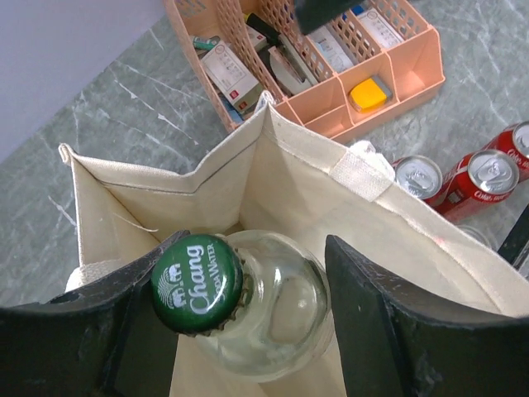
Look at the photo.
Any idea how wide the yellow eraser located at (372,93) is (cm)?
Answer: 6
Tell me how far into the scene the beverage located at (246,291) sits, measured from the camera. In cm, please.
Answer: 9
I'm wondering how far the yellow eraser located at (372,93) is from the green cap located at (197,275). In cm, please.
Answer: 47
